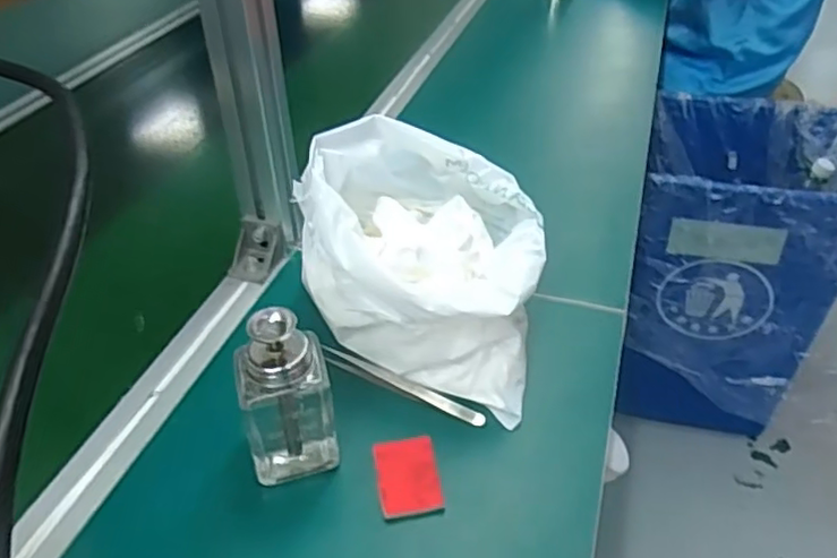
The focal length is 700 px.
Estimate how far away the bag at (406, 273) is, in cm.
53.3
